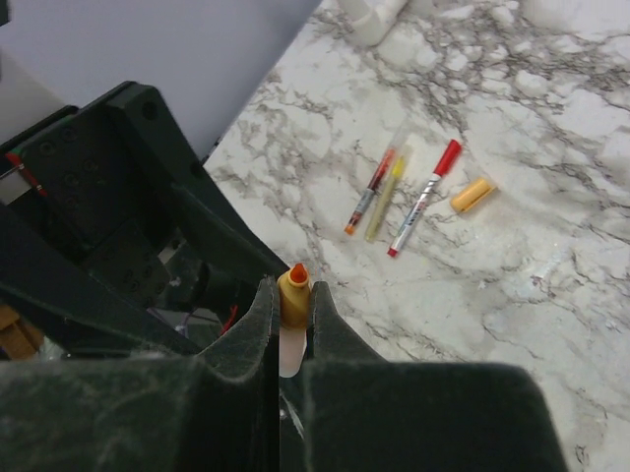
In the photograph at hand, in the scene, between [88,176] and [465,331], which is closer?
[88,176]

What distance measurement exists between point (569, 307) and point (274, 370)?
12.68 inches

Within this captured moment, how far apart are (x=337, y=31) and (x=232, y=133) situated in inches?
9.13

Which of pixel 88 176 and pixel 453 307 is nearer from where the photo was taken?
pixel 88 176

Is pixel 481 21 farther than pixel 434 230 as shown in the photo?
Yes

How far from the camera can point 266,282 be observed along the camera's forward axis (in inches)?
5.56

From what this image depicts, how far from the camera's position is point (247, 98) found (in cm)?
70.4

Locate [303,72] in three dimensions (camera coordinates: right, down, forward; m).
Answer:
(-0.022, -0.258, 0.595)

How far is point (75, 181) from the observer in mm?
158

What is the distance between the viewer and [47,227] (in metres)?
0.159

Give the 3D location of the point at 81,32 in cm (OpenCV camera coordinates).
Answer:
(-31.8, -27.7, 51.2)

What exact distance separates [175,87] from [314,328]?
0.635 metres

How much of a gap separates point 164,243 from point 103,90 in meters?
0.481

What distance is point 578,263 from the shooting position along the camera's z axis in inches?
12.84

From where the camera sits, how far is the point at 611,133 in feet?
1.113

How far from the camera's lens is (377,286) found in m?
0.425

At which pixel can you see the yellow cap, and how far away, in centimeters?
(472, 195), 37.5 centimeters

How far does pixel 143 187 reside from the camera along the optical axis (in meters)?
0.187
